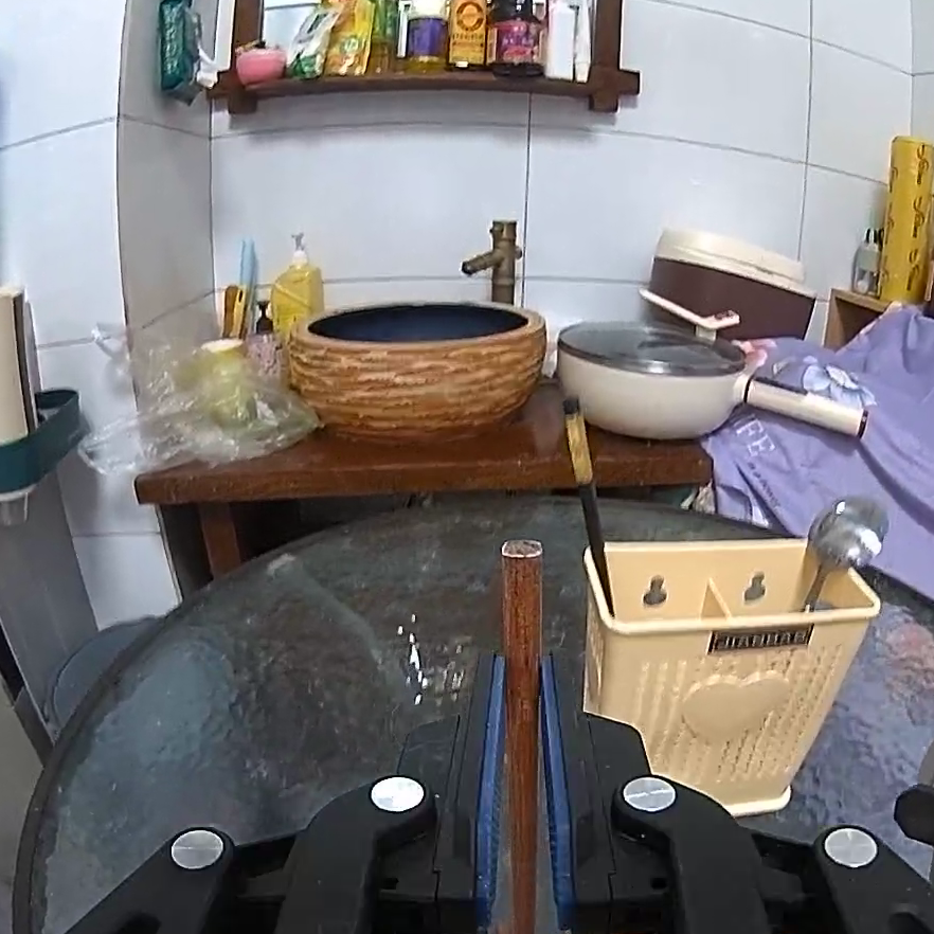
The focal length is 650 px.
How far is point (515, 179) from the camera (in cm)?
110.0
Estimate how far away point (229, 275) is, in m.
1.080
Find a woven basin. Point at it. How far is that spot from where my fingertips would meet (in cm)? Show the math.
Where the fingertips would meet: at (526, 671), depth ≈ 13.1 cm
Woven basin: at (424, 370), depth ≈ 79.5 cm
Forward = object depth - fingertip depth = 79.5 - 13.1 = 66.4 cm
Right of the fingertips ≈ -12.9 cm
Down from the fingertips ≈ -20.0 cm
Total distance = √(forward² + right² + down²) = √(66.4² + (-12.9)² + (-20.0)²) = 70.5 cm
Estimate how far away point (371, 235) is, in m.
1.101
